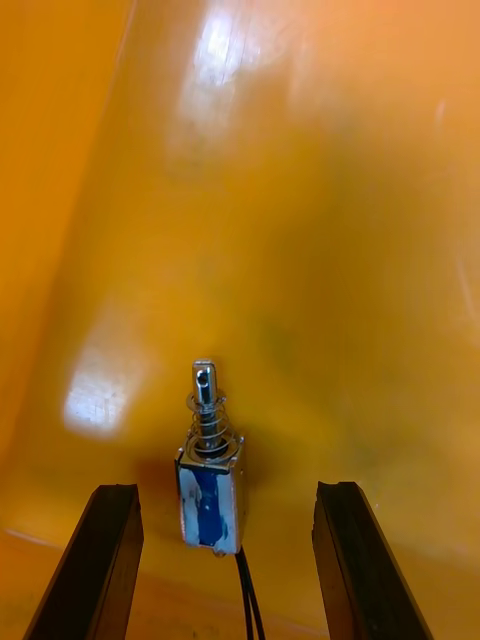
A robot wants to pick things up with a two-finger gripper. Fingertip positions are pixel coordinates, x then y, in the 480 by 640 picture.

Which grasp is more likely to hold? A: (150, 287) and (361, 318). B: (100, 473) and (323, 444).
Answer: B

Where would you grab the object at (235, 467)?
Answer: [[137, 446], [282, 451]]

